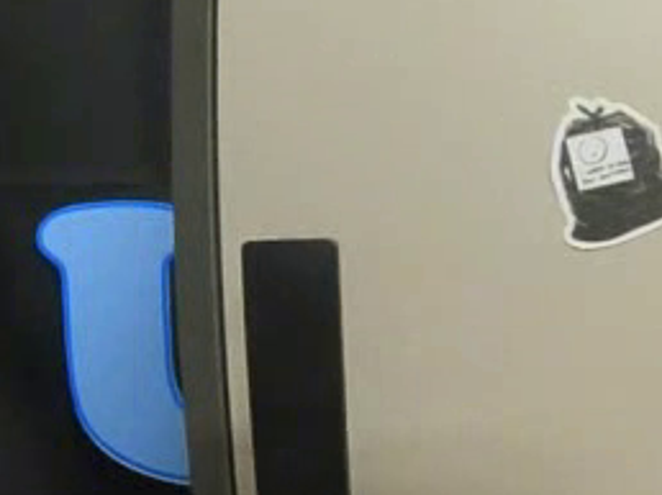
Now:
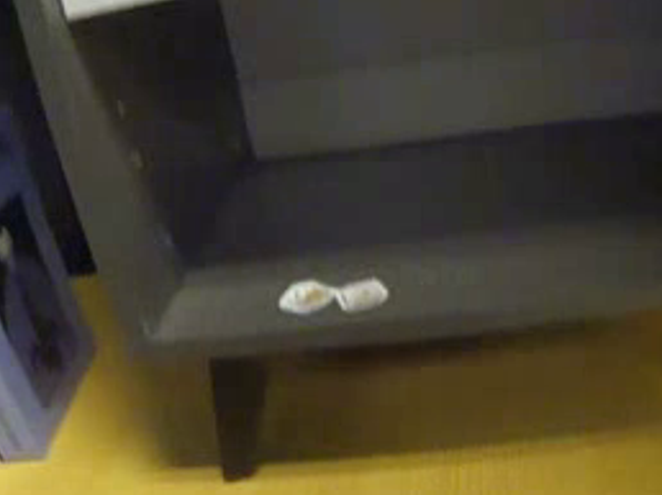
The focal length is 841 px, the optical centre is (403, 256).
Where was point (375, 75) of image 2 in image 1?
out of view
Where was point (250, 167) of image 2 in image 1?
out of view
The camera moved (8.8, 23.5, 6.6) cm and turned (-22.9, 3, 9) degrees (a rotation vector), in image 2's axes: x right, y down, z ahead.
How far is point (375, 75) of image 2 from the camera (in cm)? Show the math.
Same point in image 1: out of view, so can't triangulate
Depth by eye ≈ 64.5 cm
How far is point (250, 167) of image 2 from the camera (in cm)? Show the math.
Same point in image 1: out of view, so can't triangulate
Depth by eye ≈ 63.1 cm
